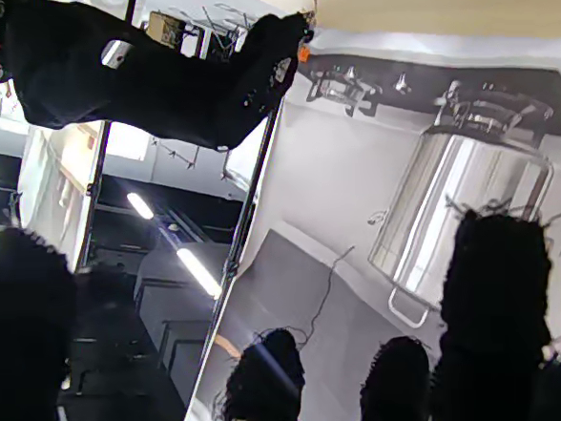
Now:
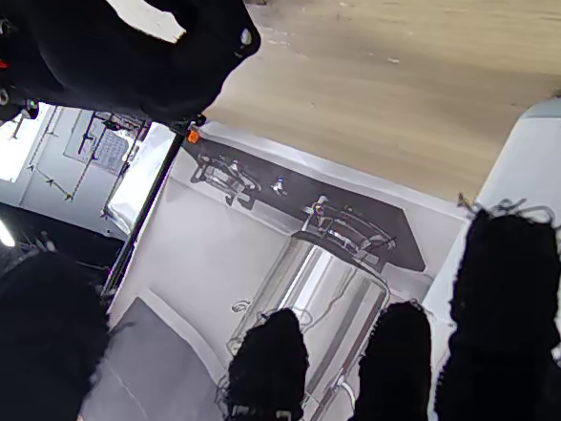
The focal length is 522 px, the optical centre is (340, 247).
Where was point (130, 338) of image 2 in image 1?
[268, 269]
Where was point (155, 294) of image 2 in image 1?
[287, 223]
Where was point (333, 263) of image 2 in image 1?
[477, 151]
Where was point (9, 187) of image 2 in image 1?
[138, 165]
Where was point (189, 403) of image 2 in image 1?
[339, 320]
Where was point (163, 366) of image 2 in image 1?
[306, 290]
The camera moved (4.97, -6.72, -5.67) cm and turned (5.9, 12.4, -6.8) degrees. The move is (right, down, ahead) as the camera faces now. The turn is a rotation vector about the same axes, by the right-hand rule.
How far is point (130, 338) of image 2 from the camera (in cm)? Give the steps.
Same point in image 1: (268, 269)
Lens distortion: small
With the camera's turn undone = (268, 269) rotated by (-5.9, -12.4, 6.8) degrees = (141, 310)
Shift in y = 310 − 338 = -28 px
Pixels from centre = 310 − 247 = 63 px
Depth = (focal length × move down − pixels from centre × move ahead) / shift = (522 × (-6.72) − 63 × (-5.67)) / (-28) = (-3507.84 − (-357.21)) / (-28) = -3150.63 / (-28) = 112.5 cm
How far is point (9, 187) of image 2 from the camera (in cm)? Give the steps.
Same point in image 1: (138, 165)
Lens distortion: small
With the camera's turn undone = (138, 165) rotated by (-5.9, -12.4, 6.8) degrees = (8, 180)
Shift in y = 180 − 187 = -7 px, too small to triangulate
Depth by eye ≈ 480.5 cm
